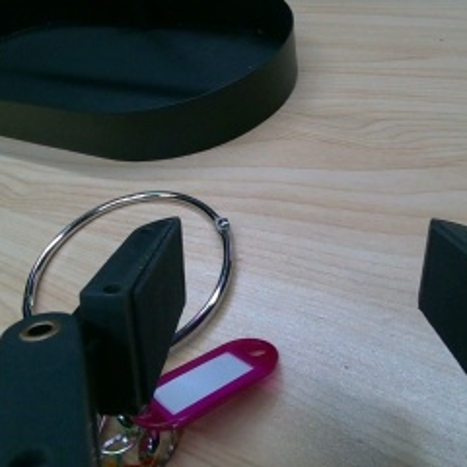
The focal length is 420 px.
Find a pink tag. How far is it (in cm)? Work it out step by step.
Location: (207, 382)
Opposite edges: (135, 423), (269, 343)
Span in pixels = sqrt((269 - 135)^2 + (423 - 343)^2) = 156 px
Physical span: about 4.7 cm
Distance = focal length * physical span / span in pixels = 420 * 4.7 / 156 = 12.7 cm
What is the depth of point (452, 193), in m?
0.176
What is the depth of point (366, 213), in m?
0.176
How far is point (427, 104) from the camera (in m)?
0.220
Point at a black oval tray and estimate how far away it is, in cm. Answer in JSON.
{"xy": [129, 80], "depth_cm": 27.9}
